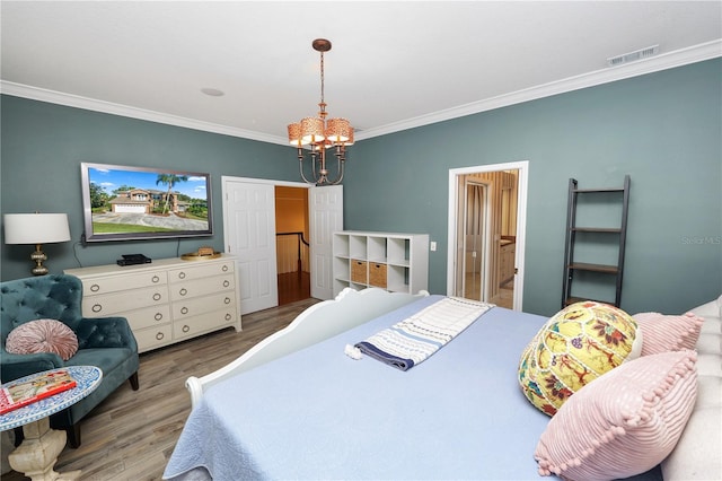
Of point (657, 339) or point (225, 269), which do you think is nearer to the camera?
point (657, 339)

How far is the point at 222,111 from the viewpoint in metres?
3.35

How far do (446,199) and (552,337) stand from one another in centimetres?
257

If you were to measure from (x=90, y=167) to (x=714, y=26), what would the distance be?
5.12 meters

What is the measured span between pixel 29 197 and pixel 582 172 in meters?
5.06

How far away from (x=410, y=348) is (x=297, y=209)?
20.8 feet

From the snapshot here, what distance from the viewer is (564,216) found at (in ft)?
9.02

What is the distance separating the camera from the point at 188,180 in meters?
3.64

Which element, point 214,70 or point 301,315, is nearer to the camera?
point 301,315

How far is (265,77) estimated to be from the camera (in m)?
2.54

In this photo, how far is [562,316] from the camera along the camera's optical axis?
121 cm

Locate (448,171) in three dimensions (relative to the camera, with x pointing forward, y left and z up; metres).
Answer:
(3.50, -1.03, 0.82)

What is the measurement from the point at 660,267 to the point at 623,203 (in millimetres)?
582

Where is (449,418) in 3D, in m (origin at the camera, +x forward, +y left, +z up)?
(1.11, -0.33, -0.67)

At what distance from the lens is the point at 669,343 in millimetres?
1123

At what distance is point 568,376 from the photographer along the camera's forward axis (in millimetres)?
1056

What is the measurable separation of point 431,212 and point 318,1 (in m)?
2.54

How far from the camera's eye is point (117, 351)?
228 centimetres

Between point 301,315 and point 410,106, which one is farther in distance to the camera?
point 410,106

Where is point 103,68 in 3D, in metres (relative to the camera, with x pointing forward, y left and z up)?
(2.35, 2.04, 1.36)

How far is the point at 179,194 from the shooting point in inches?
141

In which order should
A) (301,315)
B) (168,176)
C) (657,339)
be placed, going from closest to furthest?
(657,339)
(301,315)
(168,176)

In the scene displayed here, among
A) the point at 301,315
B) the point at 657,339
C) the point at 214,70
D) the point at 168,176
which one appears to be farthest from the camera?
the point at 168,176
